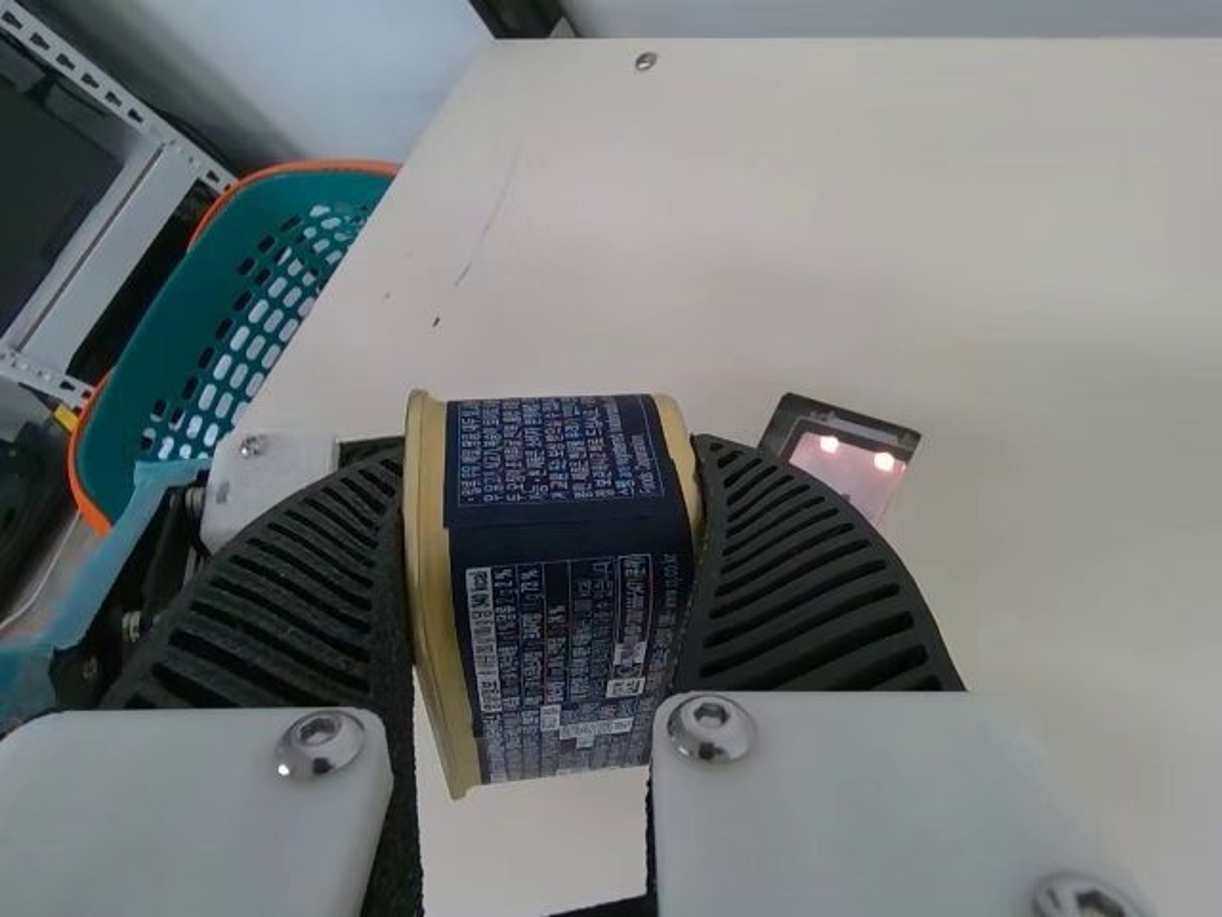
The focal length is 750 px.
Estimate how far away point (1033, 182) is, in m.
0.316
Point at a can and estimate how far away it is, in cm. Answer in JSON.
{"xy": [554, 507], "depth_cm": 10.8}
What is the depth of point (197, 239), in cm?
74.9
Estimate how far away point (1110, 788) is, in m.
0.228
